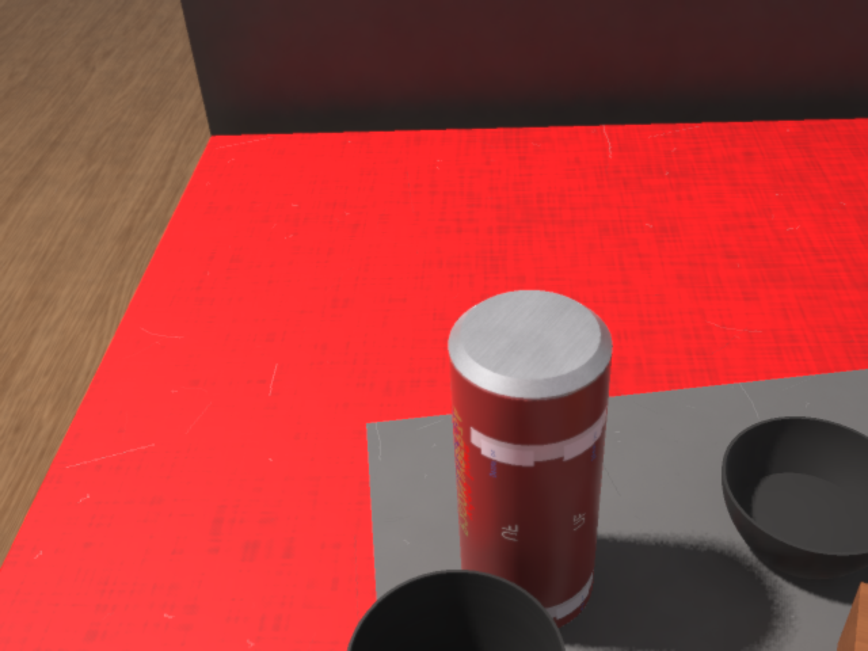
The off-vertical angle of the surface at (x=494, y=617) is 7°.
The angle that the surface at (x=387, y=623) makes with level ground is 83°.
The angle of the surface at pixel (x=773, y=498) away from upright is 90°.
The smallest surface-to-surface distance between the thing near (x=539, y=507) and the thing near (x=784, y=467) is 2 inches.
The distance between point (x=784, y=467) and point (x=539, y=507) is 6 inches.
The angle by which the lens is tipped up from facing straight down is 51°.
